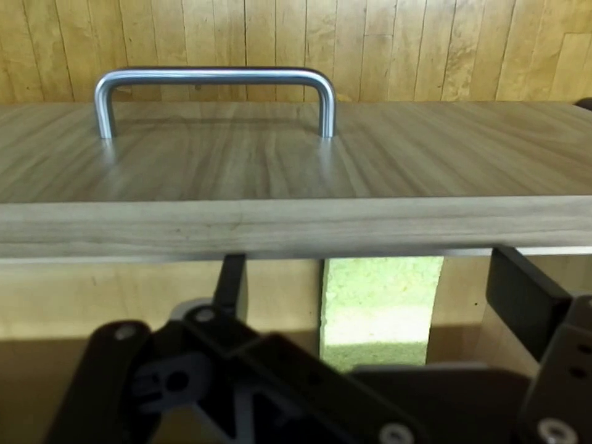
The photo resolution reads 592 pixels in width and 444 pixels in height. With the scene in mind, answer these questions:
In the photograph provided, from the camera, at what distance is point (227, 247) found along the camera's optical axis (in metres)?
0.152

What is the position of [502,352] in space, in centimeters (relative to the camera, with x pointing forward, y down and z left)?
(29.8, 8.5, -13.4)

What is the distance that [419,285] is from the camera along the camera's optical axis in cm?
26.7

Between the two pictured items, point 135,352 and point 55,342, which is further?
point 55,342

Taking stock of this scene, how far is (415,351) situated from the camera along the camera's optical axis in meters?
0.295

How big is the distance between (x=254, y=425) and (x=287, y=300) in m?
0.198

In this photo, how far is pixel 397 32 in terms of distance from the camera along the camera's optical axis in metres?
0.887

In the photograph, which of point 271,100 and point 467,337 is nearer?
point 467,337

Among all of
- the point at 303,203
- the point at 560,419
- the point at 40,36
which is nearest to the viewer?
the point at 560,419

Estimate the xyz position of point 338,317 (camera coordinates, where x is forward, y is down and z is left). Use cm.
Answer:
(27.6, 5.8, -2.6)

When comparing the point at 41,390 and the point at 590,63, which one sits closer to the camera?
the point at 41,390

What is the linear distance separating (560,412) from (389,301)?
199 mm

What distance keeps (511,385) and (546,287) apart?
4.9cm

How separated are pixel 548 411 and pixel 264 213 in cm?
9.6

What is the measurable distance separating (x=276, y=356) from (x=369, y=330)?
20.0cm

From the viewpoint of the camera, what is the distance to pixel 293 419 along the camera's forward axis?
0.084 m

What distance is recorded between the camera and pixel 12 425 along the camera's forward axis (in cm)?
31.4

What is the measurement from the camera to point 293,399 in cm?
8.0

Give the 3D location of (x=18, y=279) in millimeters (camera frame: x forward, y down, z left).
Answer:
(271, 35, 169)

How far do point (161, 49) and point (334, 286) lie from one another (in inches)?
29.98

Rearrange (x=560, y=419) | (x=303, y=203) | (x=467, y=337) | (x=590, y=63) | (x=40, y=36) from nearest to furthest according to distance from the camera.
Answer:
(x=560, y=419)
(x=303, y=203)
(x=467, y=337)
(x=40, y=36)
(x=590, y=63)

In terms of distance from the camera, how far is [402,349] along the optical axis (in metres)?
0.293

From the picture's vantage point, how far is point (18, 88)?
2.860 feet
